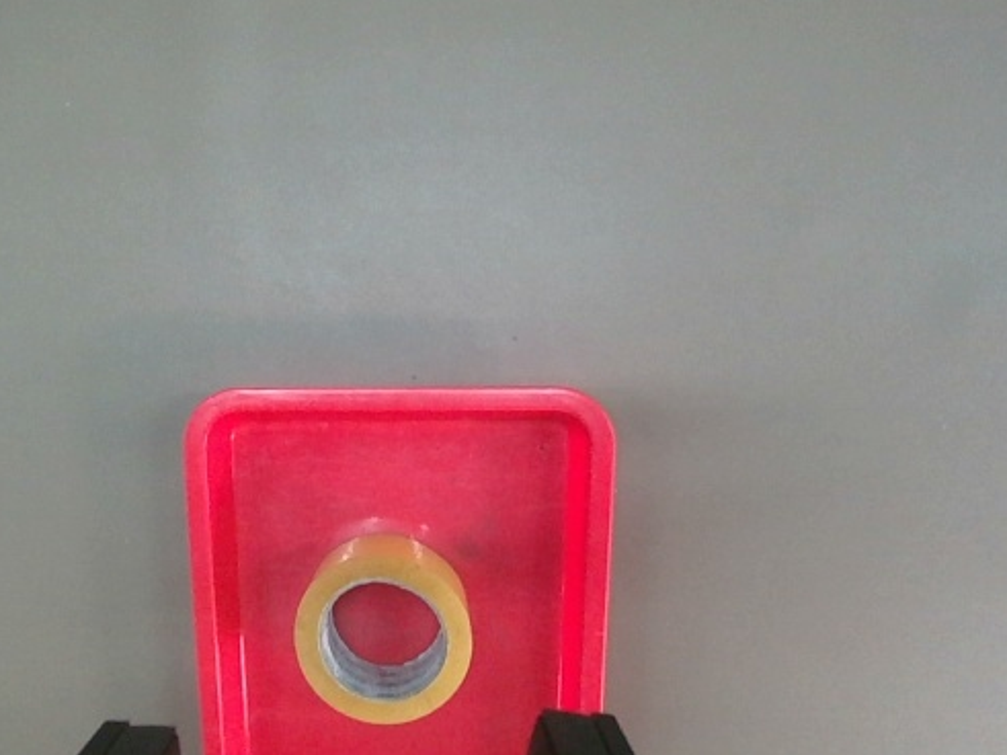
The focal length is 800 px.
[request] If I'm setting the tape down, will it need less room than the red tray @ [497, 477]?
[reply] Yes
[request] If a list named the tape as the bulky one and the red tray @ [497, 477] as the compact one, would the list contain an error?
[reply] Yes
